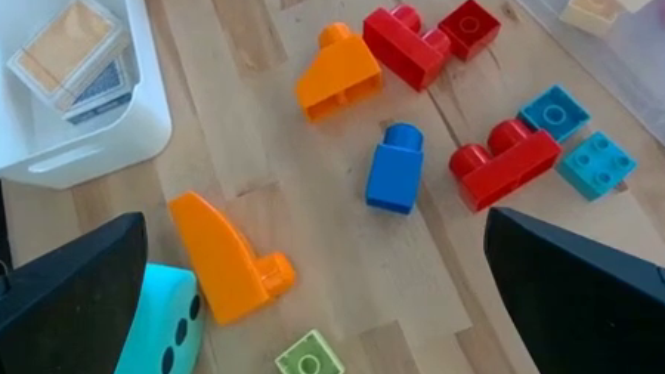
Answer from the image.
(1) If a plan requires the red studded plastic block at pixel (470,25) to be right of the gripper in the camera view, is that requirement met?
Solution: yes
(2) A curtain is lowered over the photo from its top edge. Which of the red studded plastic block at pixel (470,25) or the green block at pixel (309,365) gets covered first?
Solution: the red studded plastic block
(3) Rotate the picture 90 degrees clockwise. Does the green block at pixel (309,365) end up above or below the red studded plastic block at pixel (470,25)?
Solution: above
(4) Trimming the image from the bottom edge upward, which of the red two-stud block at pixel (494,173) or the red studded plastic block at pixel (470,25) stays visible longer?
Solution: the red studded plastic block
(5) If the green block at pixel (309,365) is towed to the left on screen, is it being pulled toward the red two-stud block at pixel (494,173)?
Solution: no
